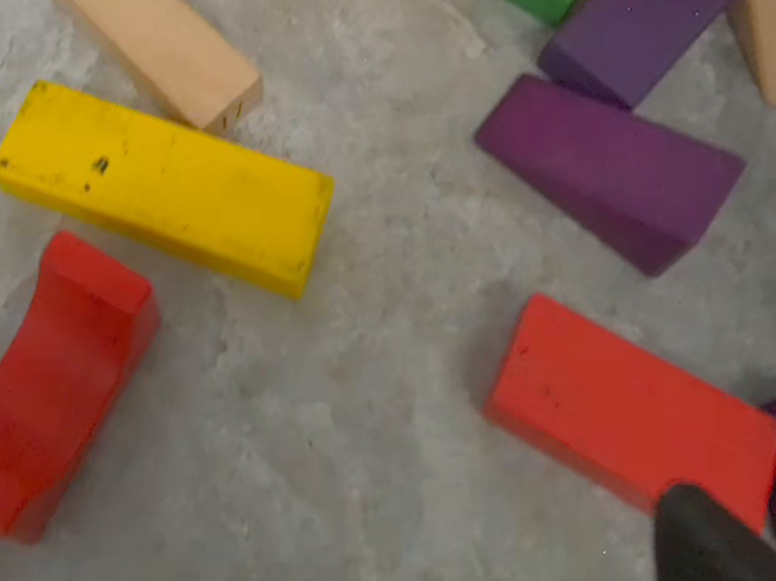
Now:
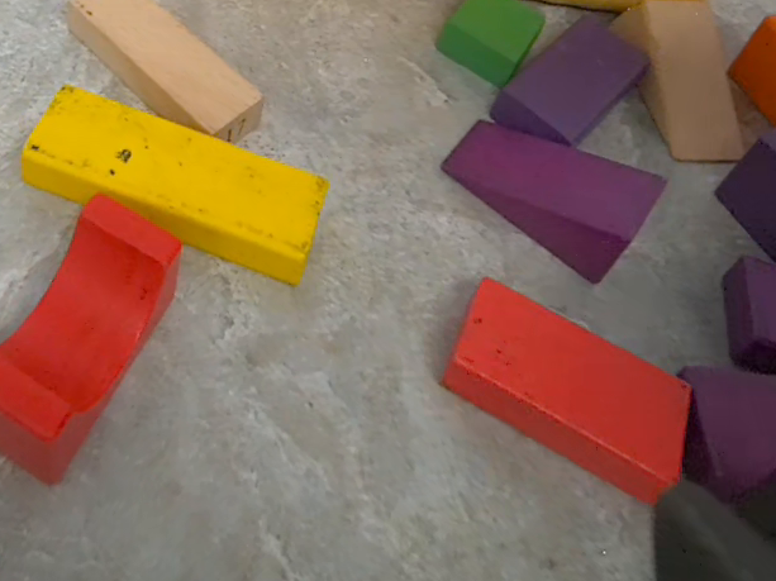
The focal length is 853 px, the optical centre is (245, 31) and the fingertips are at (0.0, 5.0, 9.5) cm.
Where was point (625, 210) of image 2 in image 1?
[692, 203]
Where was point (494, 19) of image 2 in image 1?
out of view
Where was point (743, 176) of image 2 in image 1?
out of view
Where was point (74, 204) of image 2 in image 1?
[53, 218]
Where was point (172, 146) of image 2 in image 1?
[155, 148]
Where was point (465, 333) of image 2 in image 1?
[505, 365]
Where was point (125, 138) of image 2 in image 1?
[103, 143]
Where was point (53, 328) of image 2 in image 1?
[14, 392]
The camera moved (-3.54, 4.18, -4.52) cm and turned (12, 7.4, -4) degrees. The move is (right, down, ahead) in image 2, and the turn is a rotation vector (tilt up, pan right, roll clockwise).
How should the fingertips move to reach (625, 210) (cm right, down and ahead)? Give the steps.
Match in image 1: (692, 203)
Lens distortion: small
Without the rotation = (692, 203) rotated by (-12, -7.4, 4) degrees = (566, 412)
Shift in y = 412 - 210 = 202 px
Pixels from centre = 412 - 31 = 381 px
Depth = (focal length · move down - pixels from centre · move ahead) / shift = (853 · 4.18 - 381 · (-4.52)) / 202 = (3565.54 - (-1722.12)) / 202 = 5287.66 / 202 = 26.2 cm
Right of the camera ≈ 11.7 cm
Down from the camera ≈ 5.1 cm
From the fingertips = (right, down, depth) - fingertips = (11.7, 5.1, 26.2) - (0.0, 5.0, 9.5) = (11.7, 0.1, 16.7) cm
Between the fingers? no
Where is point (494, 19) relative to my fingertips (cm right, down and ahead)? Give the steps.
Match in image 1: out of view, so can't triangulate
Depth ≈ 32.2 cm
Right of the camera = (x - centre x) · depth / focal length = (494 - 245) · 32.2 / 853 = 9.4 cm
Down from the camera = (y - centre y) · depth / focal length = (19 - 31) · 32.2 / 853 = -0.5 cm
From the fingertips = (right, down, depth) - fingertips = (9.4, -0.5, 32.2) - (0.0, 5.0, 9.5) = (9.4, -5.5, 22.7) cm
Between the fingers? no
